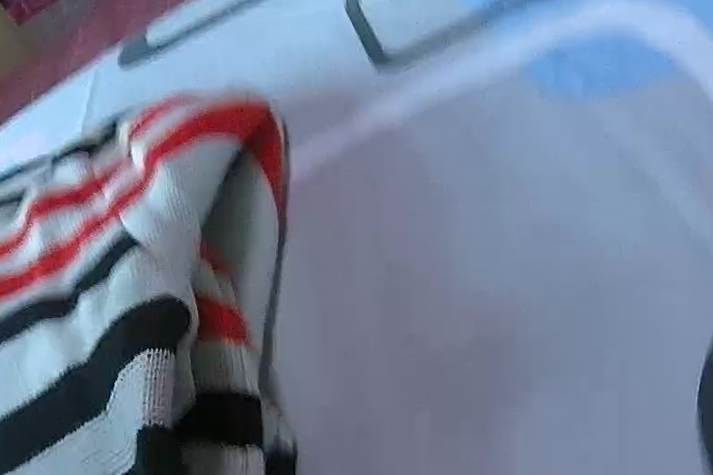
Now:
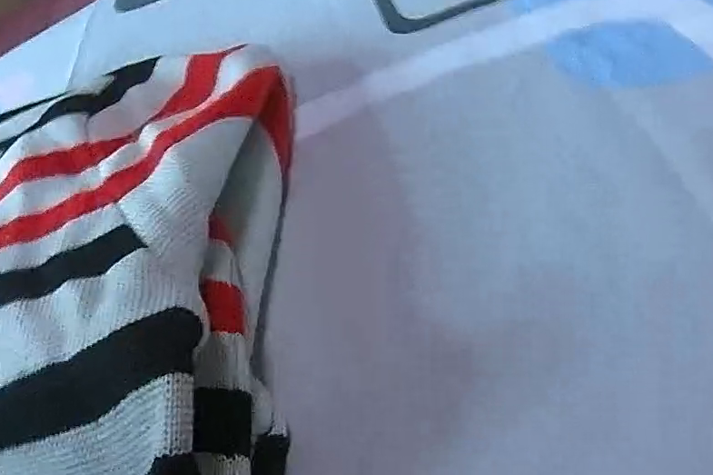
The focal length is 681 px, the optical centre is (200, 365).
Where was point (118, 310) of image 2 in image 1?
moved
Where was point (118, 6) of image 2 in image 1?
[121, 63]
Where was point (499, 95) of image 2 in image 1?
[479, 118]
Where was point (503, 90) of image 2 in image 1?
[483, 113]
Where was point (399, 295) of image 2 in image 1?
[395, 313]
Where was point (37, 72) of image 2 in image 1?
[48, 130]
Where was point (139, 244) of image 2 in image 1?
moved
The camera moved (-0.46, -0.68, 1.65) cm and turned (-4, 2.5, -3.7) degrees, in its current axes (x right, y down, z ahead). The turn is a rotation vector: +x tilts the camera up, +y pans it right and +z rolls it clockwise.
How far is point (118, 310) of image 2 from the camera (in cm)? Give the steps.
Same point in image 1: it moved, so can't triangulate
Estimated depth ≈ 17.4 cm
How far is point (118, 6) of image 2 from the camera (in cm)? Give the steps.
Same point in image 1: (121, 63)
Lens distortion: too large to triangulate
Estimated depth ≈ 46.6 cm
